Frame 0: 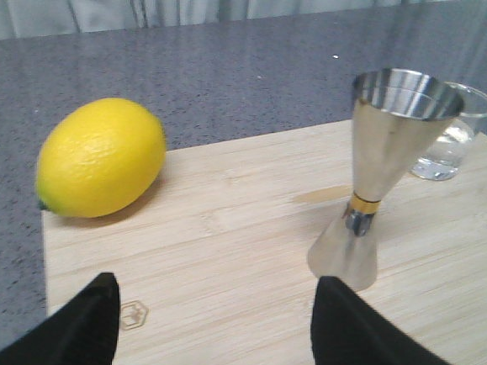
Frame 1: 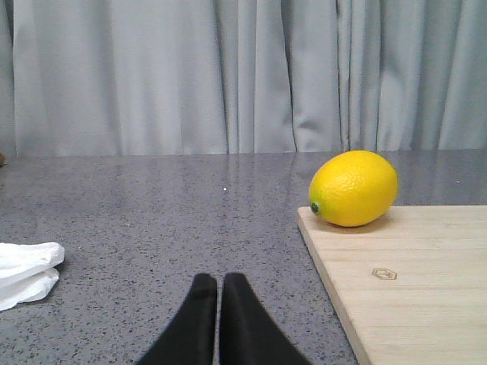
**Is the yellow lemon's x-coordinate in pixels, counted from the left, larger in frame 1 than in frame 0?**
Yes

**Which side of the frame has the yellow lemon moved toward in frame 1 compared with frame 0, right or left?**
Right

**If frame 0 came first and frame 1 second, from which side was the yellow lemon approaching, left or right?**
Left

